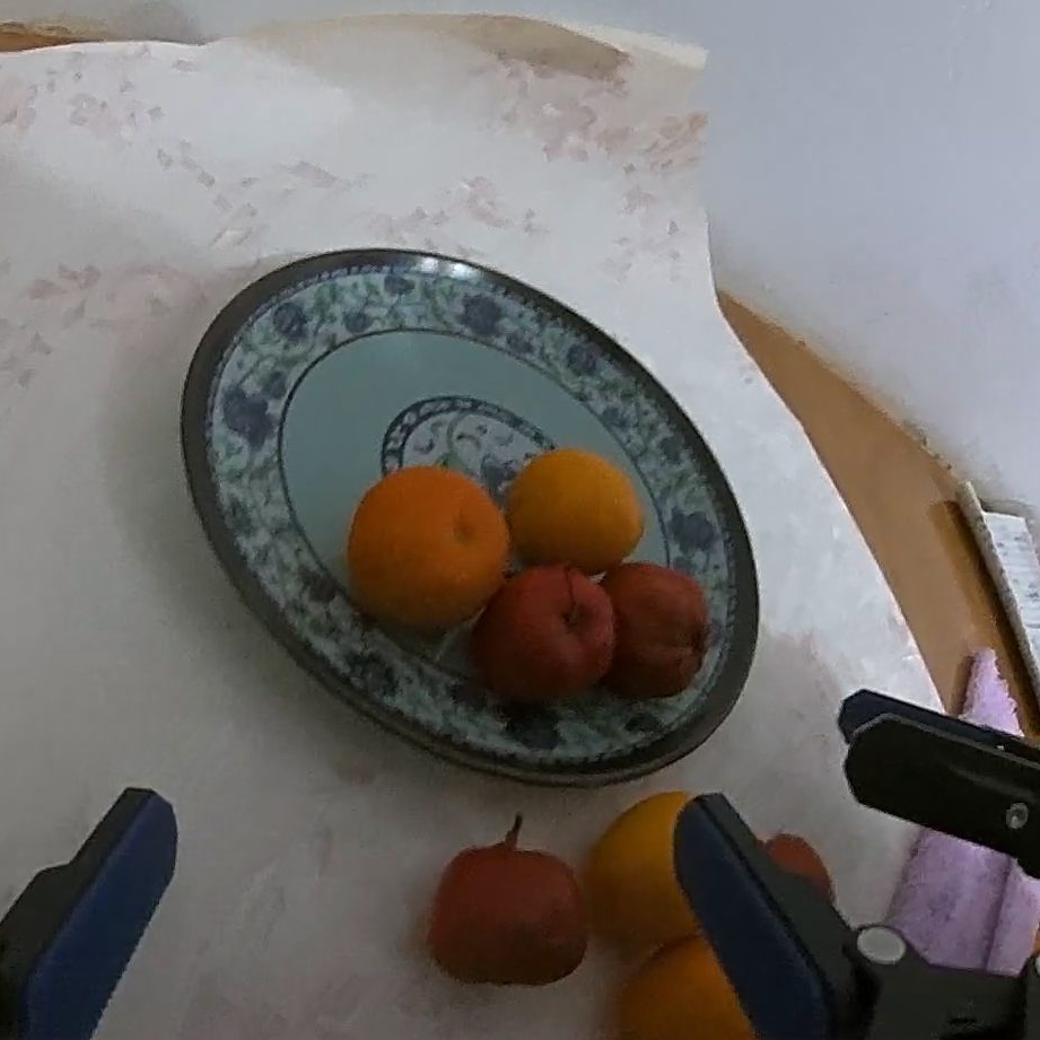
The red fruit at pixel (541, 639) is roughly 3cm across.
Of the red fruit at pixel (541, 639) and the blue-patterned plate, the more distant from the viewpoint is the blue-patterned plate.
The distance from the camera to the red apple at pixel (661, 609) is 16cm.
